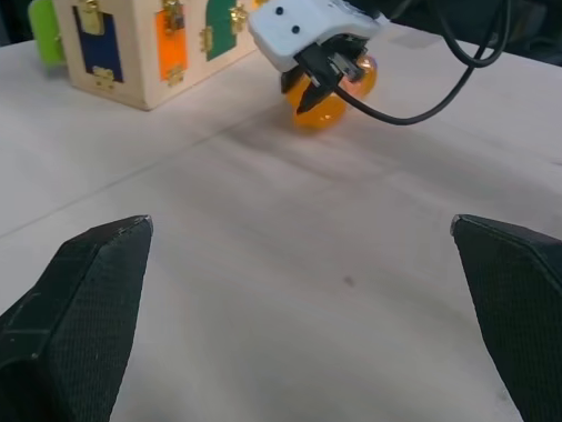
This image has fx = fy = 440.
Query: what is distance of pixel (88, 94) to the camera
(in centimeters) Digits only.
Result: 45.1
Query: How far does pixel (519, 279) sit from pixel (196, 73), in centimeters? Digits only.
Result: 45.1
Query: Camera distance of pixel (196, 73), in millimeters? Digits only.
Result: 476
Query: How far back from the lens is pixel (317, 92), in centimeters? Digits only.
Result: 34.4
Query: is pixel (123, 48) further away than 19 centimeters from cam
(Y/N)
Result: Y
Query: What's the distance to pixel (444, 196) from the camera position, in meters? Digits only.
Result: 0.338
